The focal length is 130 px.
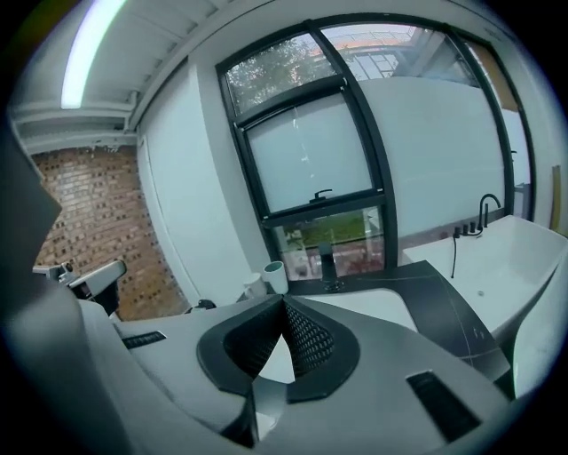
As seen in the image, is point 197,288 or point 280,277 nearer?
point 280,277

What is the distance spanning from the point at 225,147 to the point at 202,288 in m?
1.489

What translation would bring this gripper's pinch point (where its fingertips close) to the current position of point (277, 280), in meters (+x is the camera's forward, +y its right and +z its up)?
(0.430, -0.019, -0.161)

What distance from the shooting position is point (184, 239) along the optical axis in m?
1.200

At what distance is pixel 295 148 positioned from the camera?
1.001m

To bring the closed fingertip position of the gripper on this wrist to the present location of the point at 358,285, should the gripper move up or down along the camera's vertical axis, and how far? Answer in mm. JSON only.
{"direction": "down", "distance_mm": 169}

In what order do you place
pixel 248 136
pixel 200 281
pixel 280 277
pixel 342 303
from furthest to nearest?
pixel 200 281 → pixel 248 136 → pixel 280 277 → pixel 342 303

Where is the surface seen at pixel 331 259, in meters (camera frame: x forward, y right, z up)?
(0.466, 0.174, -0.109)

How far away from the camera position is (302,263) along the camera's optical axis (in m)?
1.297

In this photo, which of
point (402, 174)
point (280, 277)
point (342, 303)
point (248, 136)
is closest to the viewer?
point (342, 303)

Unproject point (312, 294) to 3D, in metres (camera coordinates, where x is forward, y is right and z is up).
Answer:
(0.506, 0.119, -0.266)

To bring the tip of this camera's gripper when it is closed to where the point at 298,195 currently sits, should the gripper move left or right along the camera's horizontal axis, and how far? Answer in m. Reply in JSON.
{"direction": "right", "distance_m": 0.134}

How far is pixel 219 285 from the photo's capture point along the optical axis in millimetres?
1181

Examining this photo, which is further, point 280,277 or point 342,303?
point 280,277

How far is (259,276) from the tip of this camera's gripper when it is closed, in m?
0.482

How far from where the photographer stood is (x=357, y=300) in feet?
1.340

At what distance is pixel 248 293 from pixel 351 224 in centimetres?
93.6

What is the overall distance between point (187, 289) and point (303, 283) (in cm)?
180.6

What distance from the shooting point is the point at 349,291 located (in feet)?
1.498

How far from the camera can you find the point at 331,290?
1.626 feet

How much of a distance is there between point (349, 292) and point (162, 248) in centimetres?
221.9

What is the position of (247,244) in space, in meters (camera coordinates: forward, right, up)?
(0.973, -0.270, -0.118)

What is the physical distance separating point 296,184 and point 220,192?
0.601 metres

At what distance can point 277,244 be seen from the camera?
1.321m

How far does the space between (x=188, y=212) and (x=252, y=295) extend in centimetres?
96.8

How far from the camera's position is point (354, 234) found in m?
1.065

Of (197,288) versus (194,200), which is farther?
(197,288)
